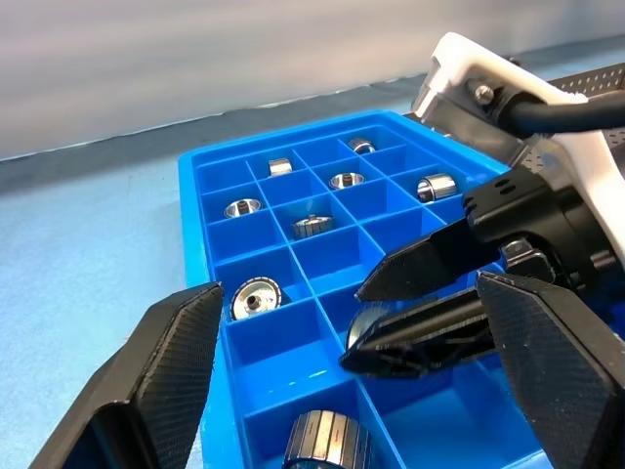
The distance separating the surface at 84,364 and the surface at 247,327 is roughly 5.5 inches.
Between the surface at 338,382 and the surface at 418,277, the distance is 2.4 inches.
Of the surface at 528,173 and the surface at 247,327, the shallower in depth is the surface at 528,173.
For the surface at 69,179 versus the surface at 84,364, closer to the camera is the surface at 84,364.
